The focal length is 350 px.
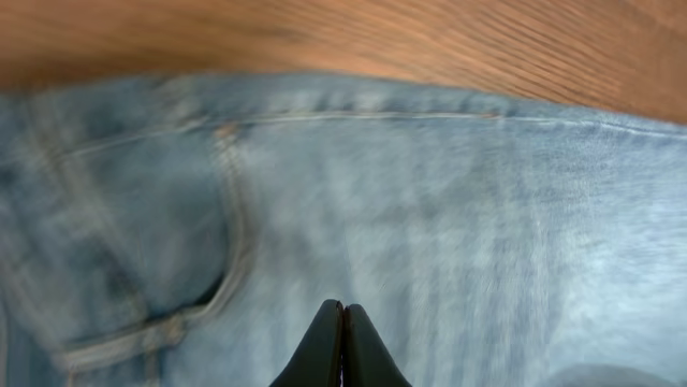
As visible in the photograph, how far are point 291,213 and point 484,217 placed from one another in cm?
11.7

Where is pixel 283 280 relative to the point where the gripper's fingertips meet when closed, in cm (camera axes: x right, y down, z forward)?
(-3.3, 1.4, 9.8)

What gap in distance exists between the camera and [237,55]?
0.561 feet

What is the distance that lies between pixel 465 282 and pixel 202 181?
16.5cm

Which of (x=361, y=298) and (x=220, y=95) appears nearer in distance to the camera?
(x=220, y=95)

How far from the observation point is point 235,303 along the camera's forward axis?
189 millimetres

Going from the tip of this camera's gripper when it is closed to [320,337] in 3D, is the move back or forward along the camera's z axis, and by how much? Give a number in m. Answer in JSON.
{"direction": "back", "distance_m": 0.024}

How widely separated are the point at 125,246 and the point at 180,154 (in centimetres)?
5.4

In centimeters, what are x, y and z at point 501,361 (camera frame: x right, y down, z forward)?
(10.6, 11.3, 23.3)

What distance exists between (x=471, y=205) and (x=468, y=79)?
7.4 cm

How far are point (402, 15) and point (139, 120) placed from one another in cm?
14.3

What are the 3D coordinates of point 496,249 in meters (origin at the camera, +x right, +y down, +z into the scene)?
(0.096, 0.035, 0.219)

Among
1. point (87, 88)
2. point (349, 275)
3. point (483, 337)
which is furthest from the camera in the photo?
point (483, 337)

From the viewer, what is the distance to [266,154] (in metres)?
0.181

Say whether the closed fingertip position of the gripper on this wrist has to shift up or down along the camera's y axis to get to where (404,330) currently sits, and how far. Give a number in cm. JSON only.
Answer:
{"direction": "down", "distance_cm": 5.0}

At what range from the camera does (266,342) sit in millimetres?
196

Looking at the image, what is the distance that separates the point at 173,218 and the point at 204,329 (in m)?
0.062

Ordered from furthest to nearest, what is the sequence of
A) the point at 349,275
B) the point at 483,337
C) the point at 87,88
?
1. the point at 483,337
2. the point at 349,275
3. the point at 87,88

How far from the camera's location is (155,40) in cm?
16.3

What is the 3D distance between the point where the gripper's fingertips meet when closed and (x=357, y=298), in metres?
0.113

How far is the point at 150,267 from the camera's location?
0.176 metres

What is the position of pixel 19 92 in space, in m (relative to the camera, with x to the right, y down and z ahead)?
(-0.145, -0.045, 0.155)

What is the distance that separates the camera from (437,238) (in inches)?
8.23

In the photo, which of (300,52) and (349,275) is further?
(349,275)

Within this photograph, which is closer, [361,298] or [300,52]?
[300,52]

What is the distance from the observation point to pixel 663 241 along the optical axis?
24.6cm

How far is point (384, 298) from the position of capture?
0.683ft
